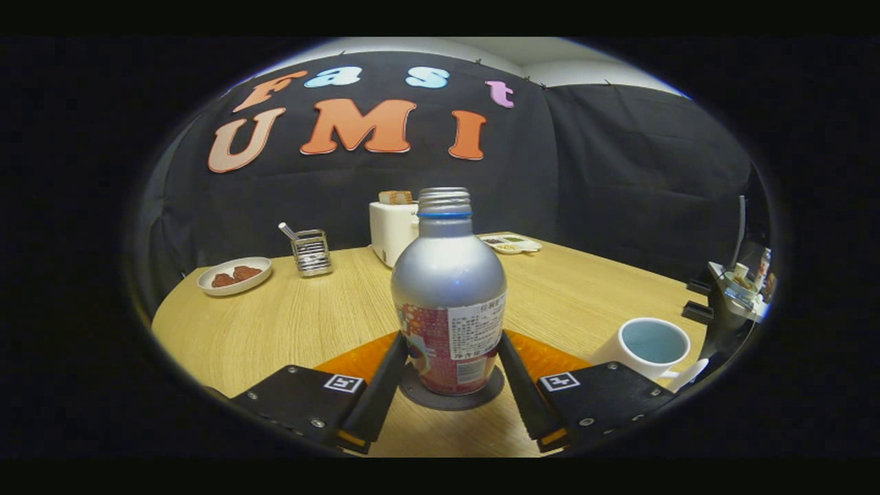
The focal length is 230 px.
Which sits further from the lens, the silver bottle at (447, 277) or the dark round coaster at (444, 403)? The dark round coaster
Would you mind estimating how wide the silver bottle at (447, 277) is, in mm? 56mm
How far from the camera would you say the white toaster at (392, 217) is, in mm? 386mm
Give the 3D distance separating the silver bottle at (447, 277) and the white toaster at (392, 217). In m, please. 0.317m
